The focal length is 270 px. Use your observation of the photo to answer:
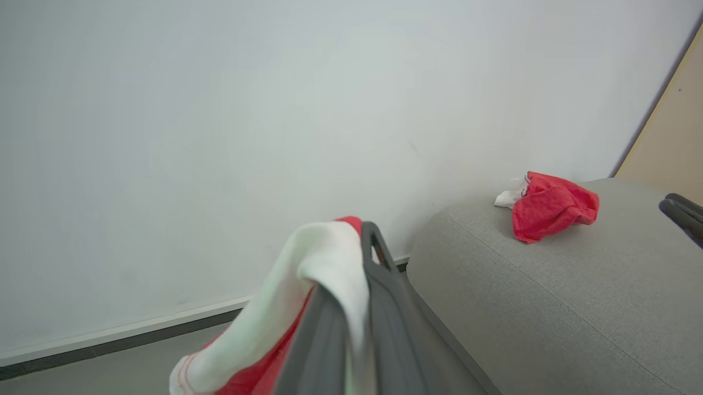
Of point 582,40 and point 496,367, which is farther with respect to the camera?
point 582,40

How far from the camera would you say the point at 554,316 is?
1.403ft

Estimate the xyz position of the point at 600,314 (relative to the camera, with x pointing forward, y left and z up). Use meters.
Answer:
(0.402, -0.389, -0.164)

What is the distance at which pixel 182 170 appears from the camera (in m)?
0.462

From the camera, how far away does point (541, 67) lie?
738 mm

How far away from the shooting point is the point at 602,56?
841 mm

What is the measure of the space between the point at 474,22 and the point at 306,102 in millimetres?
419

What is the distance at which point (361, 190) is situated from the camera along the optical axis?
670 mm

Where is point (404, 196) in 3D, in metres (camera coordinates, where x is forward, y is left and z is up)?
(0.751, -0.147, 0.037)

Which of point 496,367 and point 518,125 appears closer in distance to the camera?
point 496,367

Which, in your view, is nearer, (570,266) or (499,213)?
(570,266)

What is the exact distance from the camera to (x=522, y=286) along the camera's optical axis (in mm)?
475

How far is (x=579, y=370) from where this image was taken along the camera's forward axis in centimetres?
38.9

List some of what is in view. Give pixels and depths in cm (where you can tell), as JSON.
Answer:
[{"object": "tan panel", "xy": [667, 142]}, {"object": "seat", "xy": [548, 285], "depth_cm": 45.4}]

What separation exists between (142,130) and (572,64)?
1125mm

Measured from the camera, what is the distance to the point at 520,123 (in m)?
0.816

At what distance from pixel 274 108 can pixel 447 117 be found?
1.414ft

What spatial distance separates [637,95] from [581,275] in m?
1.230
